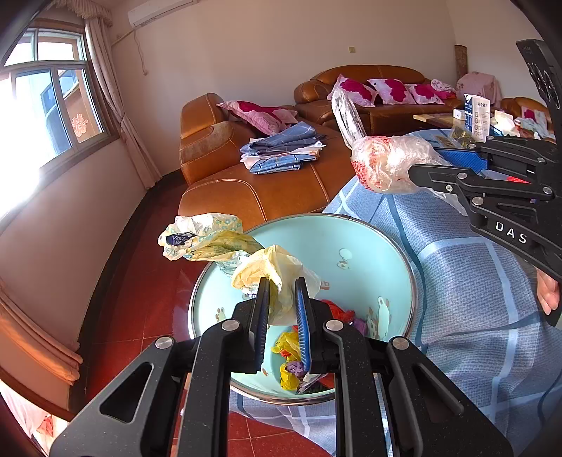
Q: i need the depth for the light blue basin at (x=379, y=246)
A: 22.1 cm.
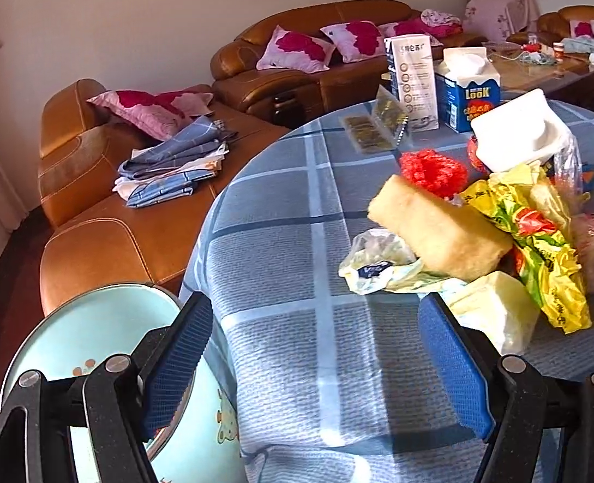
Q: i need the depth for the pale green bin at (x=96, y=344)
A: 31.7 cm.
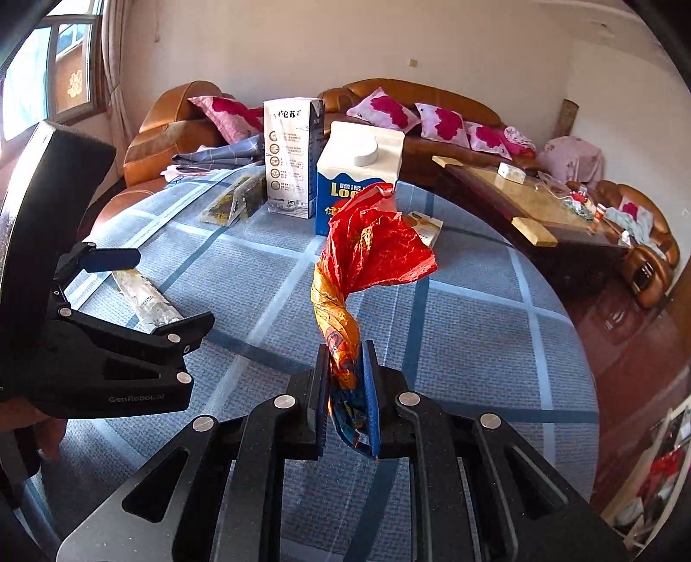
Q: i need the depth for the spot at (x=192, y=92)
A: 108.0 cm.
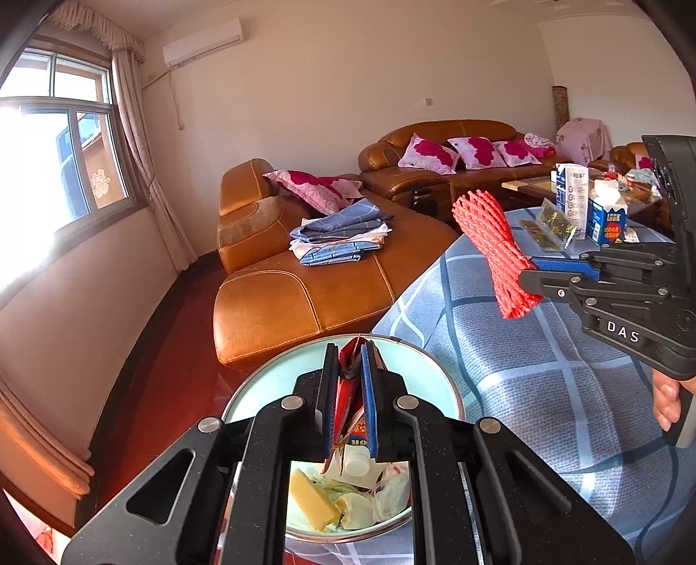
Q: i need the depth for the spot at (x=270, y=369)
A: 27.2 cm.
